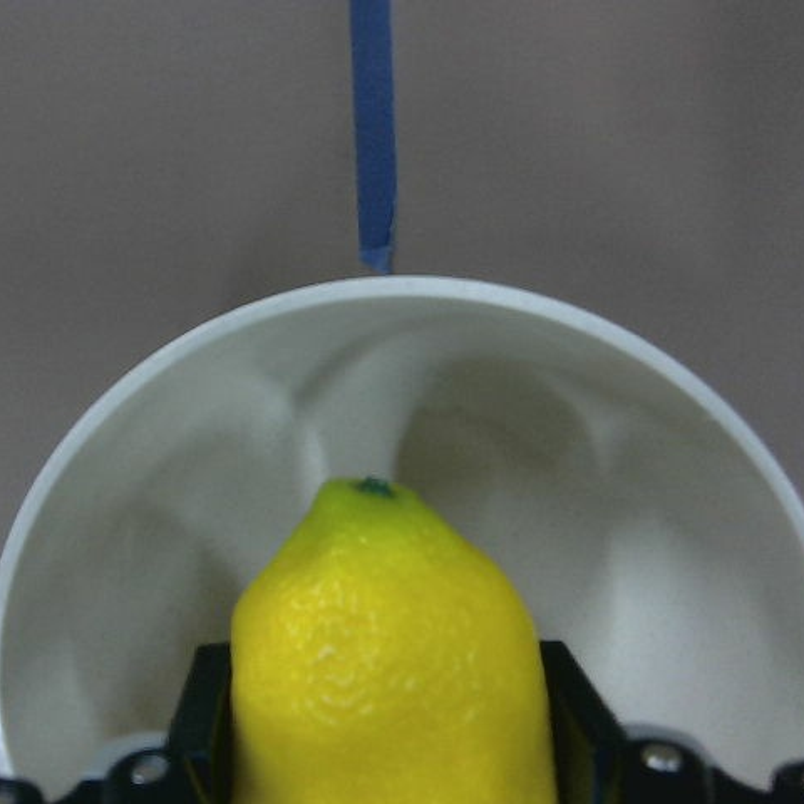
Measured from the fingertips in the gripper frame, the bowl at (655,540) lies 6.6 cm to the right, 2.3 cm up and 2.5 cm forward.
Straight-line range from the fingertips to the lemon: 3.7 cm.
